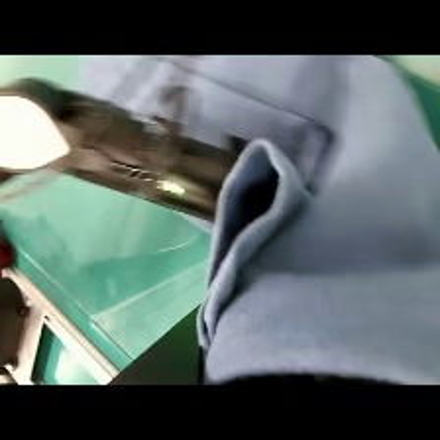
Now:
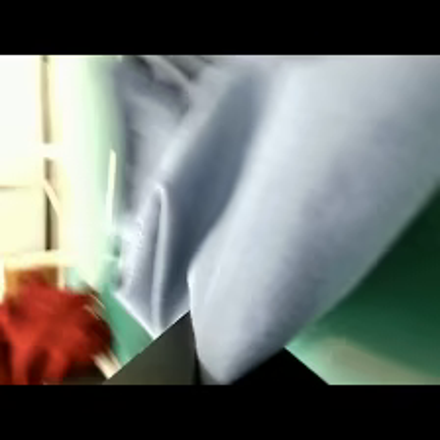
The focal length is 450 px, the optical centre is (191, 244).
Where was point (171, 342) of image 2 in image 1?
on the gripper
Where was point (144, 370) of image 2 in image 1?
on the gripper
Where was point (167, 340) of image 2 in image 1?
on the gripper
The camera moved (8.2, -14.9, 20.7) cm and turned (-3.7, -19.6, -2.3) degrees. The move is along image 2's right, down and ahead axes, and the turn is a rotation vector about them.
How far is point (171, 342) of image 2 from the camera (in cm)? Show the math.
In image 1: it moves with the camera, so can't triangulate
Depth ~ 13.0 cm
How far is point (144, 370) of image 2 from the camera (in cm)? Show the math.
In image 1: it moves with the camera, so can't triangulate
Depth ~ 11.3 cm
